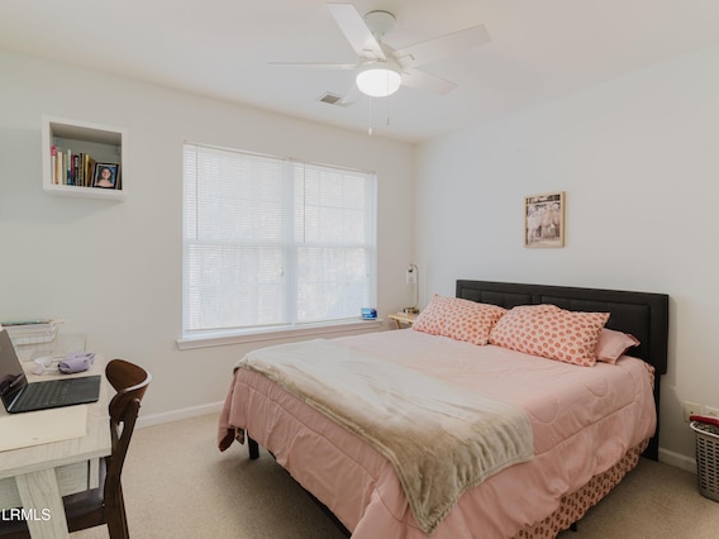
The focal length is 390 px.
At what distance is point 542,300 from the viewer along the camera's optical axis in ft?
10.2

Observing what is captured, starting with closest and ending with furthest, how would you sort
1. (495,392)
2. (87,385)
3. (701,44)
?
(87,385) < (495,392) < (701,44)

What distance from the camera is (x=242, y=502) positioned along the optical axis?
209 cm

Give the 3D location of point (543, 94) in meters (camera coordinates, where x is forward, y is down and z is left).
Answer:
(3.03, -1.35, -1.42)

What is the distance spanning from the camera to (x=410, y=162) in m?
4.45

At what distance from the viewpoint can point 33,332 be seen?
7.58 ft

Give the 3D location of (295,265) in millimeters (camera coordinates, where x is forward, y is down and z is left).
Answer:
(3738, -43, 612)

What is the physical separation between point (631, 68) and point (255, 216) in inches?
119

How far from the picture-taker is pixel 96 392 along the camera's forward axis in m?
1.49

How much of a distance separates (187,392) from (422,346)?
1.93m

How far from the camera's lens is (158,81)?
2896 millimetres

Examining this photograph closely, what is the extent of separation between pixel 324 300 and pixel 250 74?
2131 millimetres

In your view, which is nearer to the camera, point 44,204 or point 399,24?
point 399,24

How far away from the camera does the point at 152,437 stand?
2814 mm

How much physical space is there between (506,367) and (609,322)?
99 cm

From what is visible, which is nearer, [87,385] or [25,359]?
[87,385]

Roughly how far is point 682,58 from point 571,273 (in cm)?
151

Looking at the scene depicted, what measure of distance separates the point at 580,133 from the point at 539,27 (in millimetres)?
1112

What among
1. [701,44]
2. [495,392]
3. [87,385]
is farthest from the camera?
[701,44]

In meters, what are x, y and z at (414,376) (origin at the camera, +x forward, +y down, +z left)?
(2.08, 0.57, -0.29)

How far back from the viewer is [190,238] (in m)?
3.22

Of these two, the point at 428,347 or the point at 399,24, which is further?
the point at 428,347

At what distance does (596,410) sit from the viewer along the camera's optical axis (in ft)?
6.43
